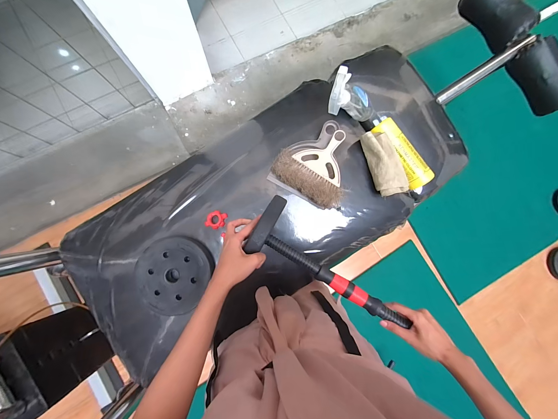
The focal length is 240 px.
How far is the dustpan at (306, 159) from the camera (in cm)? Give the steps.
Opposite edges: (329, 120), (329, 209)
Physical size across the line of sight: about 21.4 cm
Apparent size = 209 - 120 = 89 px
Distance from the camera = focal length * physical size / apparent size = 240 * 21.4 / 89 = 57.7 cm
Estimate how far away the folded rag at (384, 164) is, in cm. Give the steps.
Opposite edges: (370, 131), (391, 195)
Physical size across the line of sight: about 15.9 cm
Apparent size = sqrt((391 - 370)^2 + (195 - 131)^2) = 67 px
Distance from the camera = focal length * physical size / apparent size = 240 * 15.9 / 67 = 57.0 cm
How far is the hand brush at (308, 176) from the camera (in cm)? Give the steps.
Opposite edges: (336, 129), (336, 208)
Physical size across the line of sight: about 18.5 cm
Apparent size = 208 - 129 = 79 px
Distance from the camera = focal length * physical size / apparent size = 240 * 18.5 / 79 = 56.2 cm
